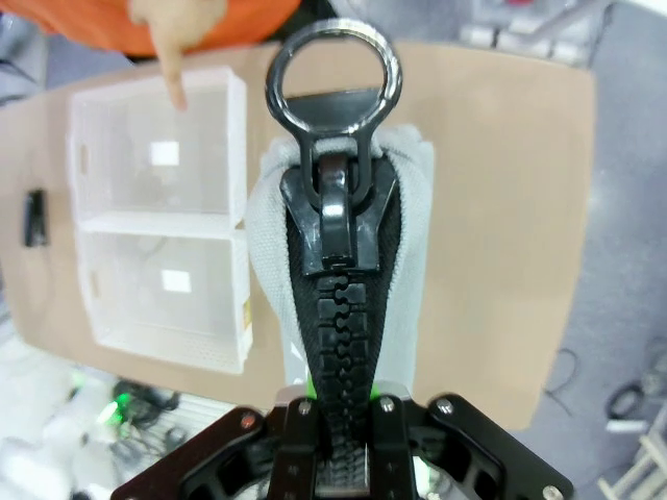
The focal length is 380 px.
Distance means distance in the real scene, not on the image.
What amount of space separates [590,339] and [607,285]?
259mm

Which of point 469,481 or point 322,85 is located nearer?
point 469,481

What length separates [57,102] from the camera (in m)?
0.518

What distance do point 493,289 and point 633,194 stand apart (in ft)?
4.035

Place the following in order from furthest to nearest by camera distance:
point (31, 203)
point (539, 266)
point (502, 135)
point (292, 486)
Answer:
1. point (31, 203)
2. point (539, 266)
3. point (502, 135)
4. point (292, 486)

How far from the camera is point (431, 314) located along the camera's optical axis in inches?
21.24

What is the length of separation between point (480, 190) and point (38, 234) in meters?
0.798

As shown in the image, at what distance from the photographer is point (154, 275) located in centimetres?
59.0

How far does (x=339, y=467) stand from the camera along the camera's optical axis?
10.3 cm

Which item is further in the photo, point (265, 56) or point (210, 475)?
point (265, 56)

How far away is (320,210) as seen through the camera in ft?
0.355

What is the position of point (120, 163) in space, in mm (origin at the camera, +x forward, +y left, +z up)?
(538, 357, 155)

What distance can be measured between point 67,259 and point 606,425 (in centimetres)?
236.7

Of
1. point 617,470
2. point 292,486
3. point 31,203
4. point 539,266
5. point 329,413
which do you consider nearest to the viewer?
point 292,486

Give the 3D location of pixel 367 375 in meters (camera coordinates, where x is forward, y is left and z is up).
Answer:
(0.106, -0.009, -0.034)

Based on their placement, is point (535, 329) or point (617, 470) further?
point (617, 470)

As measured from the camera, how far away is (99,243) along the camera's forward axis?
0.549 meters

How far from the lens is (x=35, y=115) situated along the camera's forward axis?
20.84 inches

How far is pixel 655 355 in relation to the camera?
137.1 cm

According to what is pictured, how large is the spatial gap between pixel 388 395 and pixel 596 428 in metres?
2.180

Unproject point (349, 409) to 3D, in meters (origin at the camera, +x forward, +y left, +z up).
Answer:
(0.104, -0.004, -0.045)

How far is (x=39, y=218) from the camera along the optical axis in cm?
57.8

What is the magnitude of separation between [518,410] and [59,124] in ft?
3.182
